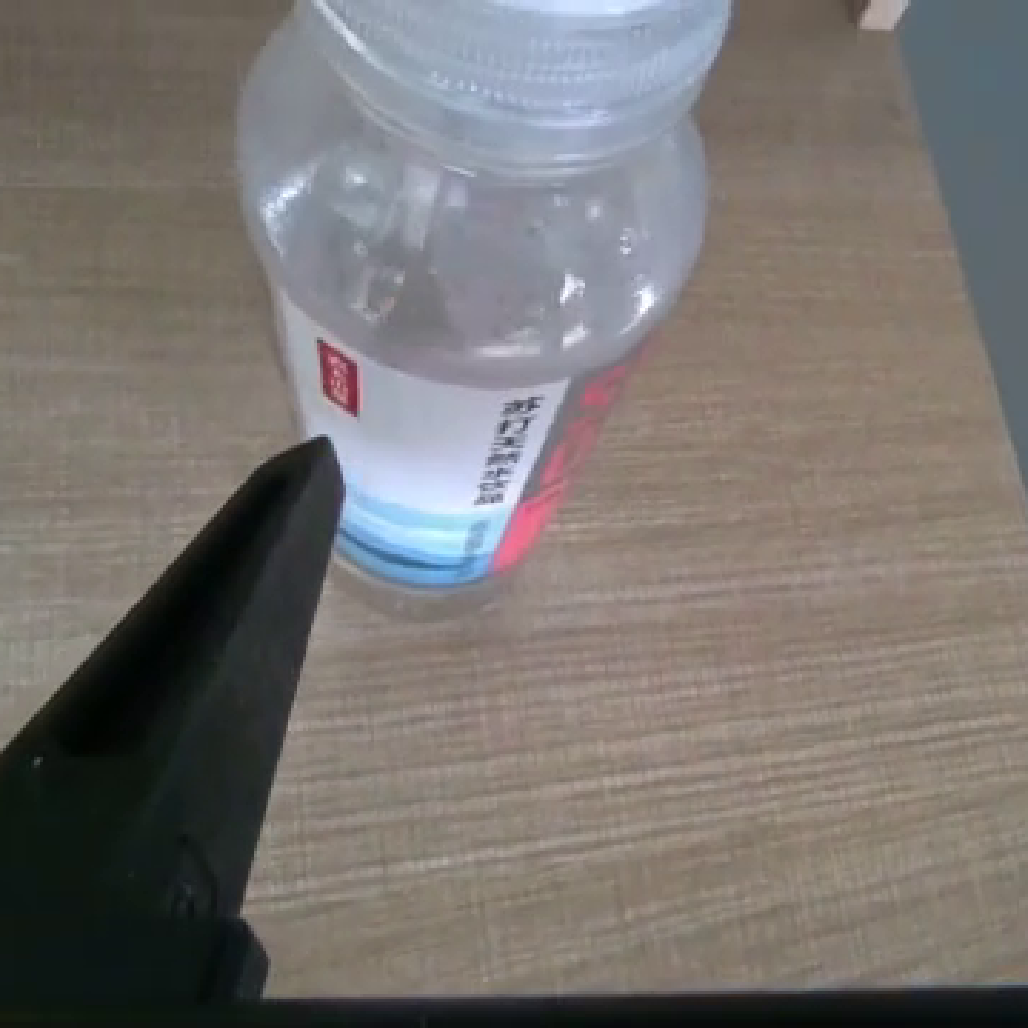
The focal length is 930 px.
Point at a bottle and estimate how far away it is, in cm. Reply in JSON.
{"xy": [466, 341], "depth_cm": 10.2}
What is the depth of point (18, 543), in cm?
22.4
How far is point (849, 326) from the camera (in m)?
0.309
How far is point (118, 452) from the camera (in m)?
0.237
